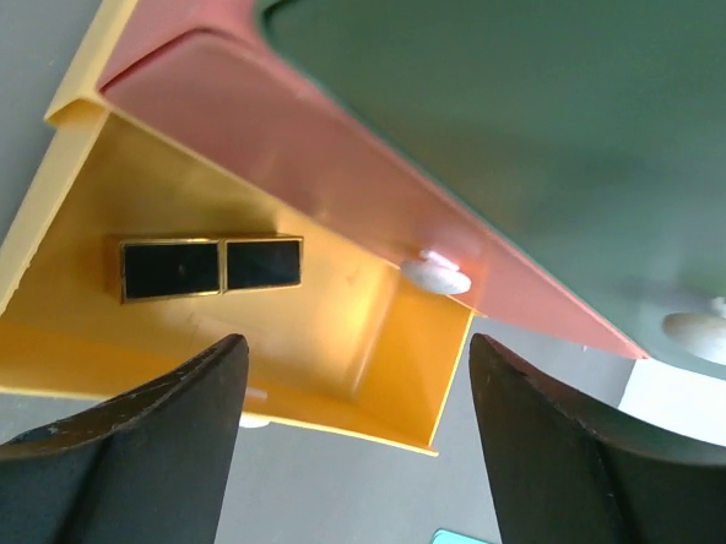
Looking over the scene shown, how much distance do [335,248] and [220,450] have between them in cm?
15.2

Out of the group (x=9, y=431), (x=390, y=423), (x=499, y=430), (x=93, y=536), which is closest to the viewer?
(x=93, y=536)

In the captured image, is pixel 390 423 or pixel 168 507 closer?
pixel 168 507

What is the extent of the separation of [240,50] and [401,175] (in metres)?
0.04

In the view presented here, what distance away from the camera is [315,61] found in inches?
2.54

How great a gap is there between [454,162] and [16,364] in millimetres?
133

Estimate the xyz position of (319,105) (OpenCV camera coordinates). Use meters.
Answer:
(-0.007, -0.026, 0.074)

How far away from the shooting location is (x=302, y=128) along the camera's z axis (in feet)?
0.28

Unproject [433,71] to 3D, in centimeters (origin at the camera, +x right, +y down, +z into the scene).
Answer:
(0.8, -2.4, 5.7)

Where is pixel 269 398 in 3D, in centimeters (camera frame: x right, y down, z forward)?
(-4.1, 5.6, 21.0)

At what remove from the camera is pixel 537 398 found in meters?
0.09

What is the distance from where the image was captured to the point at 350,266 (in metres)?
0.27

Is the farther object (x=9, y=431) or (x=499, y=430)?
(x=9, y=431)

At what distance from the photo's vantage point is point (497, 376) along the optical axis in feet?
0.38

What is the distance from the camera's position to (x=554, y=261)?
4.22 inches

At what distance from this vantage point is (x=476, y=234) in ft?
0.36

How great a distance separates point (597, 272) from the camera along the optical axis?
0.339ft

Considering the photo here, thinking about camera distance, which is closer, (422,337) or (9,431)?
(9,431)

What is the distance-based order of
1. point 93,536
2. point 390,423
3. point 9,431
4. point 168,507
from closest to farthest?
point 93,536 < point 168,507 < point 9,431 < point 390,423

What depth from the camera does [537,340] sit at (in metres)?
0.42

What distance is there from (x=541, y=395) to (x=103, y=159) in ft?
0.57

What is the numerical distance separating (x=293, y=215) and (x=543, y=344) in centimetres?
28.6

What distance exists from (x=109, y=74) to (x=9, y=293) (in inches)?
2.45
